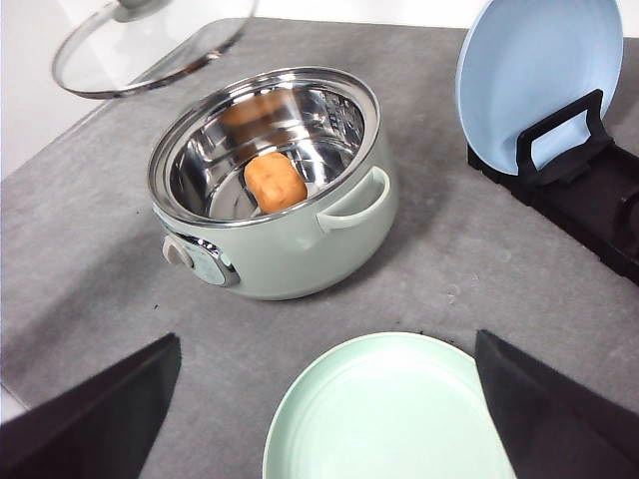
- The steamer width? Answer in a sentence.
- Edge to edge, the steamer spans 23.0 centimetres.
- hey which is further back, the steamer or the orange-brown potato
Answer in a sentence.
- In this photo, of the steamer and the orange-brown potato, the more distant one is the orange-brown potato.
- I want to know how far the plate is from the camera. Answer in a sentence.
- The plate sits 36.9 centimetres from the camera.
